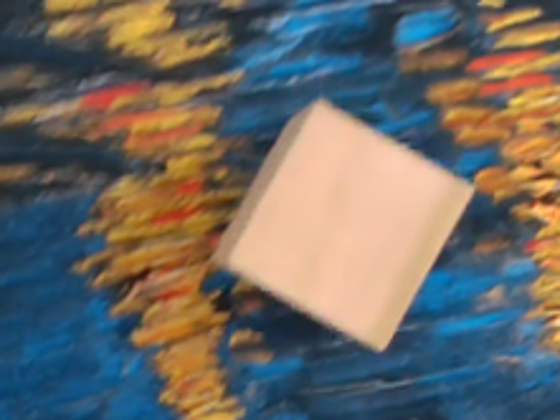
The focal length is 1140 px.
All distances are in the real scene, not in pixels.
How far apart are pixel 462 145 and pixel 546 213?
4.1 centimetres

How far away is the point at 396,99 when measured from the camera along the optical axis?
1.476 feet

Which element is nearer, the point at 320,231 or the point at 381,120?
the point at 320,231

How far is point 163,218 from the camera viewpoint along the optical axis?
1.428 feet

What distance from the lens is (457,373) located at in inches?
17.80

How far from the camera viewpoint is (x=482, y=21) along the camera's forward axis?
455mm

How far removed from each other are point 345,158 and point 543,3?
12.2 centimetres

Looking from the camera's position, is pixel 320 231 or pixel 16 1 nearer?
pixel 320 231

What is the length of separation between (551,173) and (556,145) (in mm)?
11

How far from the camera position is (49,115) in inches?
16.88

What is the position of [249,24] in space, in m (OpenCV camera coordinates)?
(-0.012, -0.071, 0.441)

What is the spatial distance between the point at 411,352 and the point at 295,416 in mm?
51

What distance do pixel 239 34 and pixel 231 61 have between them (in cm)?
1.1

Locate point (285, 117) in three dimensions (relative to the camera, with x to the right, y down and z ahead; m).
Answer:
(0.002, -0.035, 0.443)

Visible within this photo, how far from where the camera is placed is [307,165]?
0.385m

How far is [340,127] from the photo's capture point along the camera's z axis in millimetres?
387

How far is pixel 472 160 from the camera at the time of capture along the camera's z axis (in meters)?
0.454

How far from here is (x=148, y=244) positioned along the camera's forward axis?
17.10 inches

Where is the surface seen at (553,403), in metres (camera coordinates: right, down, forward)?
(0.103, 0.074, 0.458)
